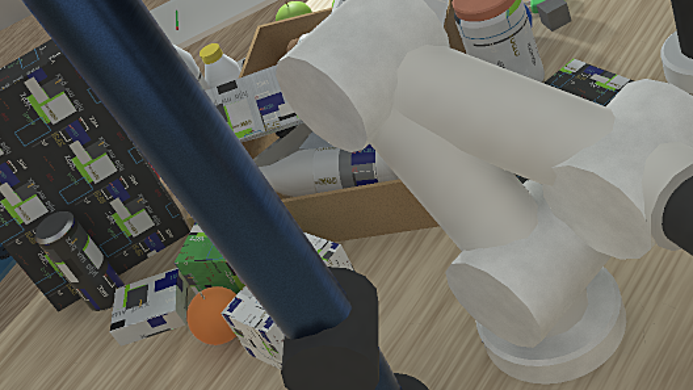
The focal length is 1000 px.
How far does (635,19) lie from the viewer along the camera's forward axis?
1.27 meters

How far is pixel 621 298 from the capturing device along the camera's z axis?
932 mm

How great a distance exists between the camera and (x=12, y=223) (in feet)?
3.88

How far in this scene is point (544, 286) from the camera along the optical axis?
85.2 cm

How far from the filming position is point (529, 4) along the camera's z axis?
1371 mm

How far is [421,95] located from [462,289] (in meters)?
0.19

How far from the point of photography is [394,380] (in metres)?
0.89

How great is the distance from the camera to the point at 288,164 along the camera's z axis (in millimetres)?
1174

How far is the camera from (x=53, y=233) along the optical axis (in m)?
1.16

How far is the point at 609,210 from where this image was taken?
813mm

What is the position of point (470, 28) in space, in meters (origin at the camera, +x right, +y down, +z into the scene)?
(0.145, -0.195, 1.174)

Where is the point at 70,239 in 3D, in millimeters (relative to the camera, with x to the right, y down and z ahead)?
(-326, 53, 1164)

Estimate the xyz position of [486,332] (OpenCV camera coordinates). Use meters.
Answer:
(0.132, 0.130, 0.949)
